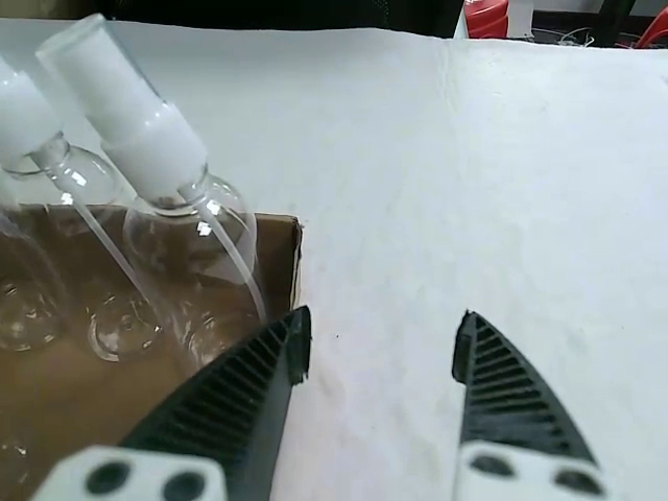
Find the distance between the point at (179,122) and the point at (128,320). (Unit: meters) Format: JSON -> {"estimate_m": 0.138}
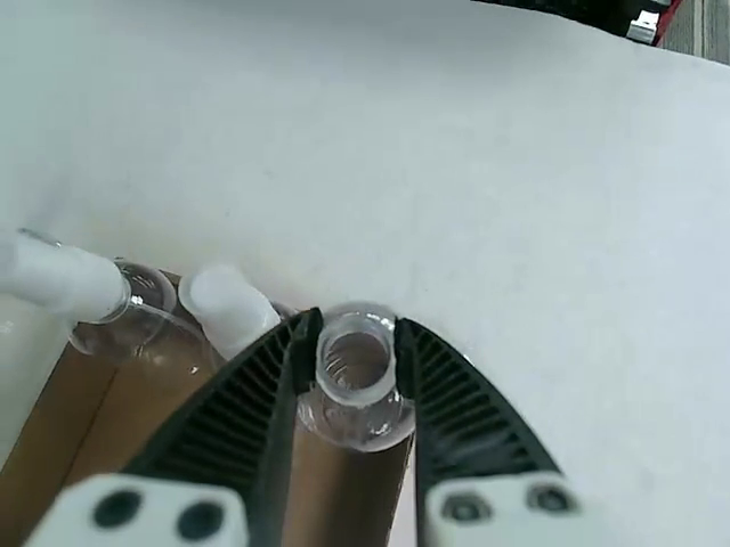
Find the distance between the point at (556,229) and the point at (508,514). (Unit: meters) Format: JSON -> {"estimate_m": 0.285}
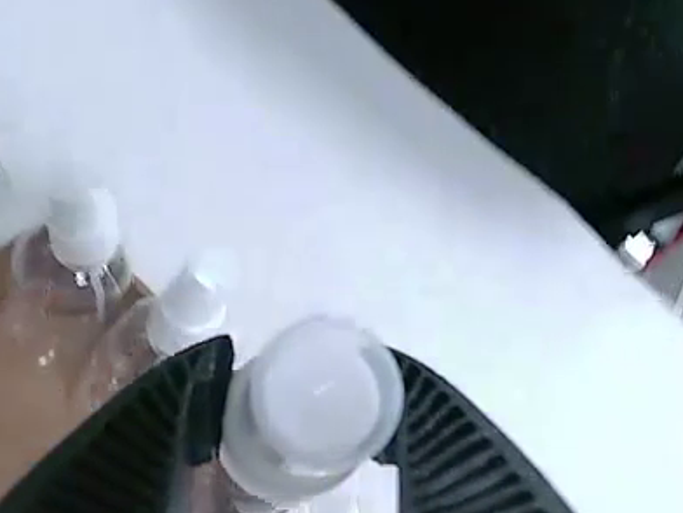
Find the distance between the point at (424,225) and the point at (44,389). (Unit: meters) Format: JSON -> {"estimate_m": 0.230}
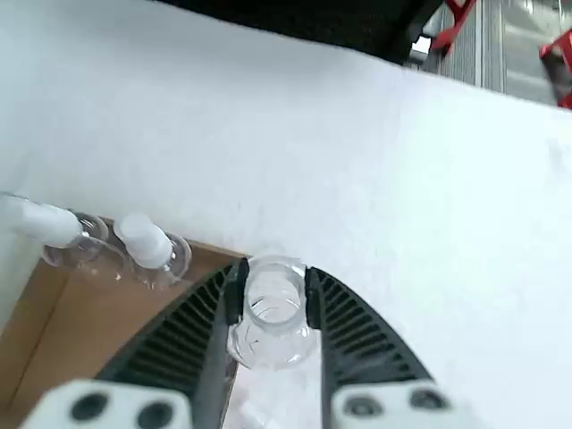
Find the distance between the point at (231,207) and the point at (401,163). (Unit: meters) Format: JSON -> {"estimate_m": 0.183}
